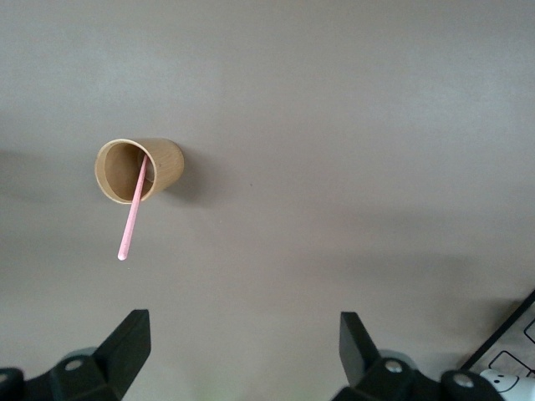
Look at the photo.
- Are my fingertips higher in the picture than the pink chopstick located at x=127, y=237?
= no
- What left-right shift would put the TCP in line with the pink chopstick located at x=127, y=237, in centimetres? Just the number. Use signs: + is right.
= -15
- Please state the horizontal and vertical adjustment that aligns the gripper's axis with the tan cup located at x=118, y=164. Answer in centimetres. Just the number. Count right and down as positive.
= (-20, -8)
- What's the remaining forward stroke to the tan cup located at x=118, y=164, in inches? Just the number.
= 12
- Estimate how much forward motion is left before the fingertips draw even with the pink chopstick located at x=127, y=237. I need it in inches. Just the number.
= 8
